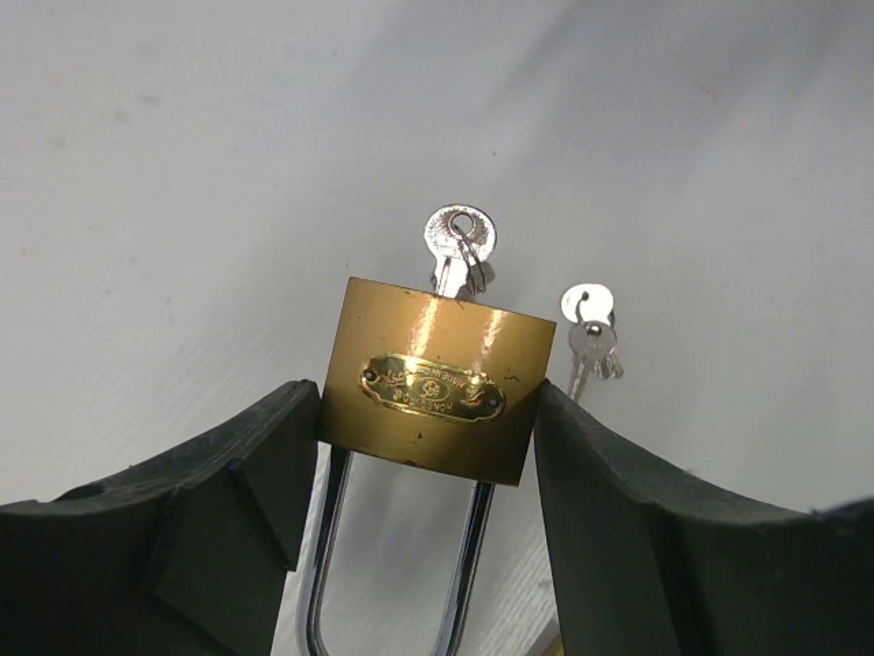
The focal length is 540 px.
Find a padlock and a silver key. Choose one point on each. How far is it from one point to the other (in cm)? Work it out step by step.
Padlock: at (434, 376), depth: about 13.7 cm
Silver key: at (447, 245), depth: about 14.8 cm
Difference across the image: about 3.6 cm
Depth difference = 14.8 - 13.7 = 1.1 cm
Straight-line distance = sqrt(difference across the image^2 + depth difference^2) = sqrt(3.6^2 + 1.1^2) = 3.8 cm
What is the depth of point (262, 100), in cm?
26.4
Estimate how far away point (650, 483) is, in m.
0.08
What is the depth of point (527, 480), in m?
0.22
